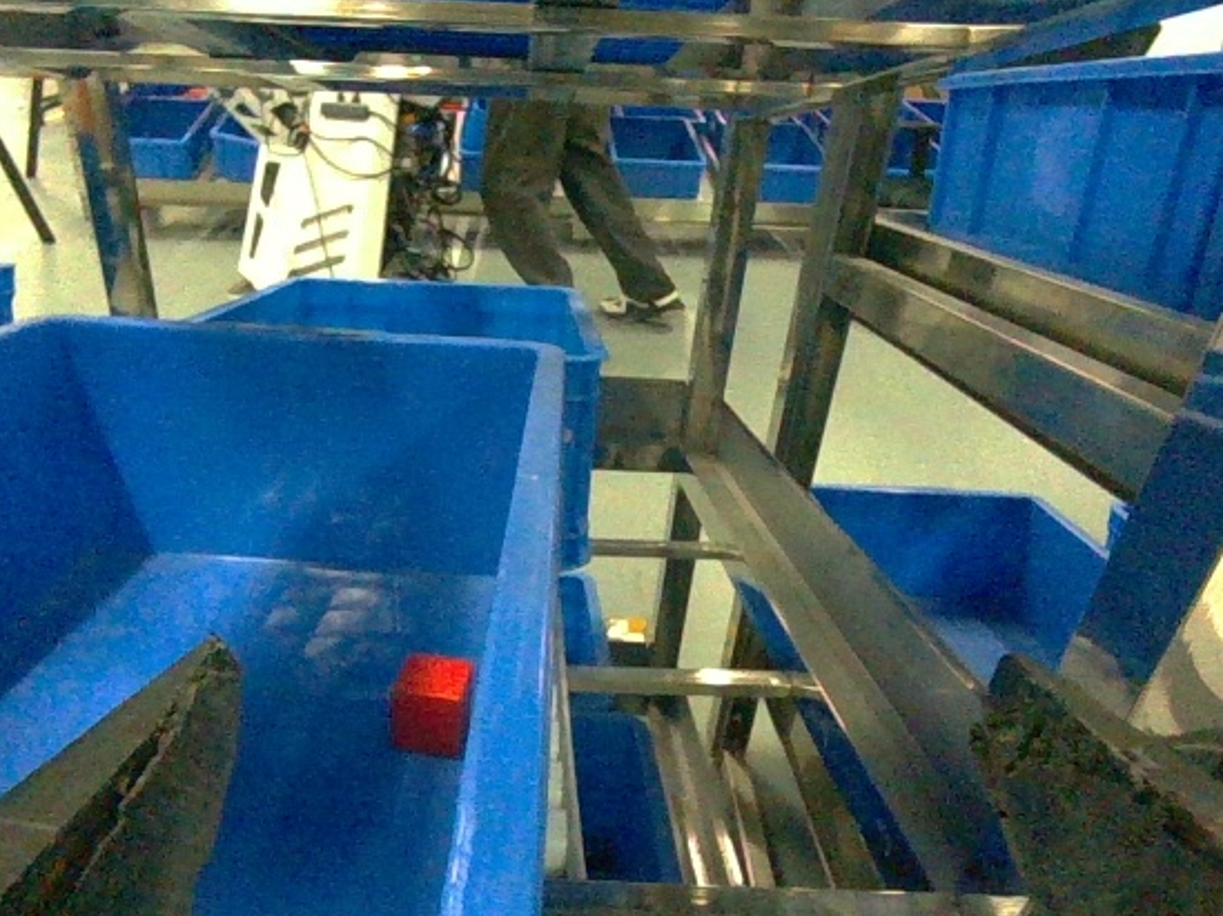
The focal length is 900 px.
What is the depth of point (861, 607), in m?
0.611
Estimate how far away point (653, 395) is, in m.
1.056
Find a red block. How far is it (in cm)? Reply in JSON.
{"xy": [433, 687], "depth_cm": 44.9}
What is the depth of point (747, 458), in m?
0.922
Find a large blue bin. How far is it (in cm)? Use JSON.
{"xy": [473, 310], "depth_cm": 101.9}
